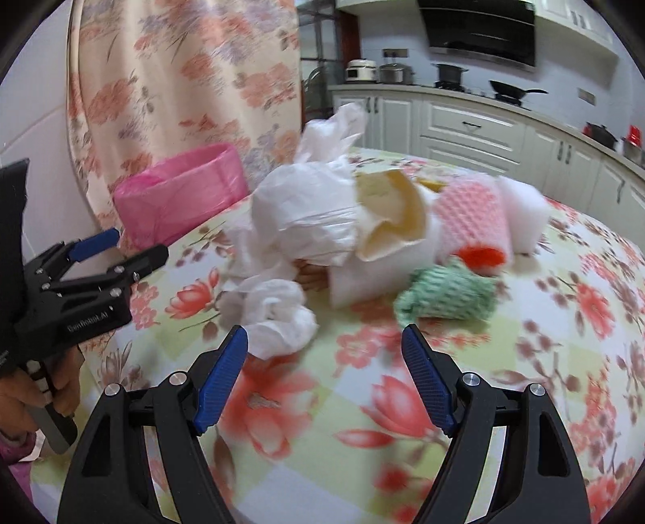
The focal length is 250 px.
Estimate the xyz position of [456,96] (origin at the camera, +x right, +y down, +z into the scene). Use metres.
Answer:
(0.837, -1.073, 1.134)

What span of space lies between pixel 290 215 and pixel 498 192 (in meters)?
0.205

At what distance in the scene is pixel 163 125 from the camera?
419 millimetres

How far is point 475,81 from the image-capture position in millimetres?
1279

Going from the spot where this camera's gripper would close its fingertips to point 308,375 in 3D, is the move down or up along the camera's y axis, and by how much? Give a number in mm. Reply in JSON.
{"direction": "down", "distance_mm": 34}

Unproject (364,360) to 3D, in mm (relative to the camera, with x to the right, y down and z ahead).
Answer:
(26, 62, 155)

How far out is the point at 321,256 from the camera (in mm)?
159

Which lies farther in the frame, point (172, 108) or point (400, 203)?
point (172, 108)

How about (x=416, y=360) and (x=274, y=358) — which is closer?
(x=416, y=360)

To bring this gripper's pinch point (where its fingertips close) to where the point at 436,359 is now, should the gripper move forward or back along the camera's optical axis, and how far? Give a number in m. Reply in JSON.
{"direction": "back", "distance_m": 0.046}

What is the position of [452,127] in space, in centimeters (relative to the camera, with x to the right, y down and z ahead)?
(84.8, -91.6, 129.2)

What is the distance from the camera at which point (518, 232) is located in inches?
7.72

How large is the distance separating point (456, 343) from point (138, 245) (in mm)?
430

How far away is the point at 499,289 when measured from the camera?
0.184 metres

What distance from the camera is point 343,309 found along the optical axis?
0.189 metres

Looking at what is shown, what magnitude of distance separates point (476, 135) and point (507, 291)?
1.577 metres

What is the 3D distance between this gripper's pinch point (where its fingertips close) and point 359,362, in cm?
4.3

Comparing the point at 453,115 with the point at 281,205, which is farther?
the point at 453,115

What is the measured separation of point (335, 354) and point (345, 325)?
0.025 metres

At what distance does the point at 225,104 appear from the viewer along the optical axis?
47.5 cm

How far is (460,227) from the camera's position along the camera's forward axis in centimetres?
17.8

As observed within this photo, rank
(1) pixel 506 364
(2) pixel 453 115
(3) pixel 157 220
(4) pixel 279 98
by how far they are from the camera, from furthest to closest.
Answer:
(2) pixel 453 115, (4) pixel 279 98, (3) pixel 157 220, (1) pixel 506 364

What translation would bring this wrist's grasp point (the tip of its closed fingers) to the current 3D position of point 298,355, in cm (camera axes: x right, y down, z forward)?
(-1.8, 2.4, 3.4)

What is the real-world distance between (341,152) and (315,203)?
0.060 meters

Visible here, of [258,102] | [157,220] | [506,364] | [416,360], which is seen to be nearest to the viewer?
[416,360]

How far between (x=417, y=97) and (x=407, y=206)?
1.700m

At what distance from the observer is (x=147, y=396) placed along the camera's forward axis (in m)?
0.064
